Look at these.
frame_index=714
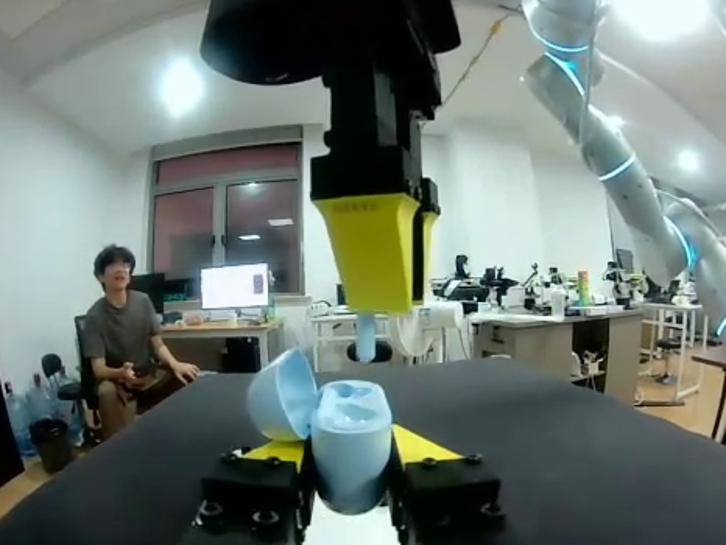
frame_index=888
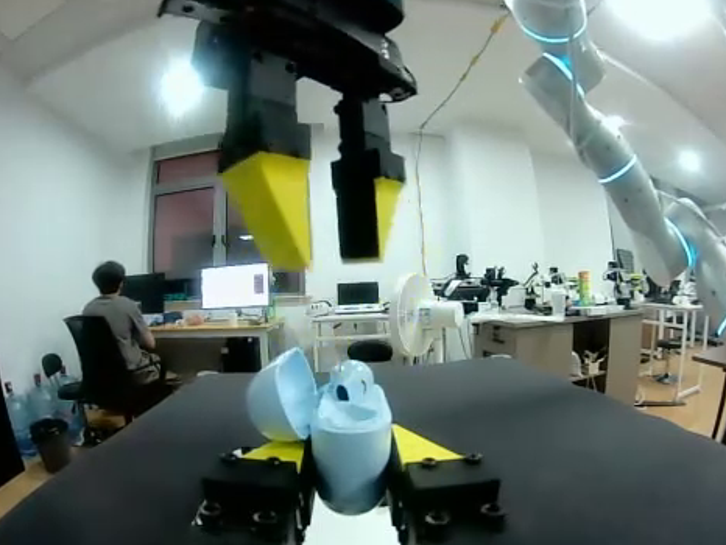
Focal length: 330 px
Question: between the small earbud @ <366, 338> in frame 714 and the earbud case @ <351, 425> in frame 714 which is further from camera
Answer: The small earbud.

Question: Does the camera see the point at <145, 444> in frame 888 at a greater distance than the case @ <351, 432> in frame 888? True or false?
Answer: True.

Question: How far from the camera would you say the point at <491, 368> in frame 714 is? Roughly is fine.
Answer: About 60 cm.

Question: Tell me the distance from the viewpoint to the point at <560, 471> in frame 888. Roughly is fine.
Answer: About 21 cm.

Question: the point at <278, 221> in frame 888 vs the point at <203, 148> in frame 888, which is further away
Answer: The point at <203, 148> in frame 888.

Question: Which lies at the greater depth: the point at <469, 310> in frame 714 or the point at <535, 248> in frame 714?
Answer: The point at <535, 248> in frame 714.

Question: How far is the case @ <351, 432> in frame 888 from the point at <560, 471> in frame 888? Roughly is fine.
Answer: About 25 cm.

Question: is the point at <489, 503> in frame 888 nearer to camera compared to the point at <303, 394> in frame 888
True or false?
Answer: True.

